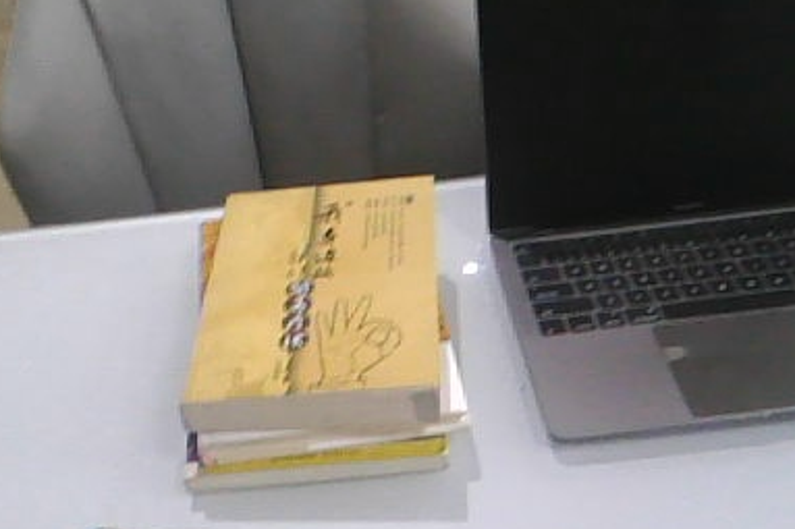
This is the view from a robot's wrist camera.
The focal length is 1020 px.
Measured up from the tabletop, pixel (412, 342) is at 3 inches.
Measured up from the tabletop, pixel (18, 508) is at 0 inches.
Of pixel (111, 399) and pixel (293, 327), pixel (111, 399) is lower.
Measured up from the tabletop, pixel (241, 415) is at 2 inches.
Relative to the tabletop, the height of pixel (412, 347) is 3 inches.
